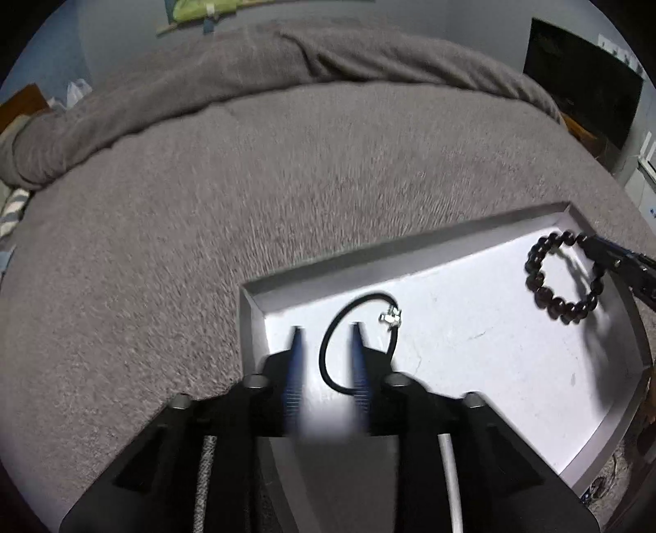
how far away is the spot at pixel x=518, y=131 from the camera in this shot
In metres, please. The spot at pixel x=518, y=131 sits about 0.295 metres away.
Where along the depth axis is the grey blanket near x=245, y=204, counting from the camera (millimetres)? About 208 millimetres from the camera.
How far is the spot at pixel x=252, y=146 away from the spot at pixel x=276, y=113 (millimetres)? 101 millimetres
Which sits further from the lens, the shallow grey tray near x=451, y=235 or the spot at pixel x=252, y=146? The spot at pixel x=252, y=146, it's more distant.
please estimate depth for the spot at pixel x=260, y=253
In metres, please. Its depth is about 0.178 metres.
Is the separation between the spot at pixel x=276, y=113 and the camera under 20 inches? yep
